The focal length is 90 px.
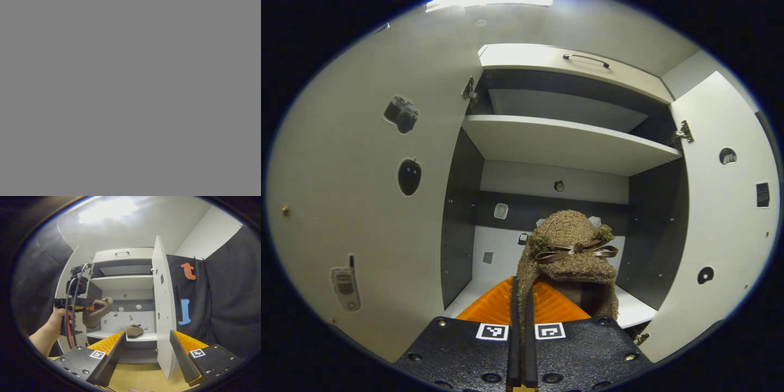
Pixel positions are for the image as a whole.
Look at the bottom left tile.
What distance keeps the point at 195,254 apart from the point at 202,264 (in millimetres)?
425

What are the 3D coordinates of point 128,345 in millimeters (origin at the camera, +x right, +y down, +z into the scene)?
(-46, 523, 663)

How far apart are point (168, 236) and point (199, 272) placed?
1344 mm

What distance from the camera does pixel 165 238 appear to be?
1.557m

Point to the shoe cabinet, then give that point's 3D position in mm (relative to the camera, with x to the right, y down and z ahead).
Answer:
[124, 283], at (-54, -100, 702)

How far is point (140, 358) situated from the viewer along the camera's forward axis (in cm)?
52.2

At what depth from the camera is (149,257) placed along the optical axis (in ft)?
2.031

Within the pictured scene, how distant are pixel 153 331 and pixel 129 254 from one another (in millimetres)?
779

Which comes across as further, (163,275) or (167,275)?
(163,275)

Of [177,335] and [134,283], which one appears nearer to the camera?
[177,335]

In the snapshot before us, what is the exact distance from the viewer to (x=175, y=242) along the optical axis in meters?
1.610

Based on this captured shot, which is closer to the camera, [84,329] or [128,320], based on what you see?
[84,329]

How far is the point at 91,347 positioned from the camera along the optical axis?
3.36 inches

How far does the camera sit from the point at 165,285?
28.7 cm

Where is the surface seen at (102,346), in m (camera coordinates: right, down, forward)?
(-0.042, 0.077, 0.093)

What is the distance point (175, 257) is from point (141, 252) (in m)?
0.625

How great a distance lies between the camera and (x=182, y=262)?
93.7cm

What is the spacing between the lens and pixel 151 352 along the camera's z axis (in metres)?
0.585
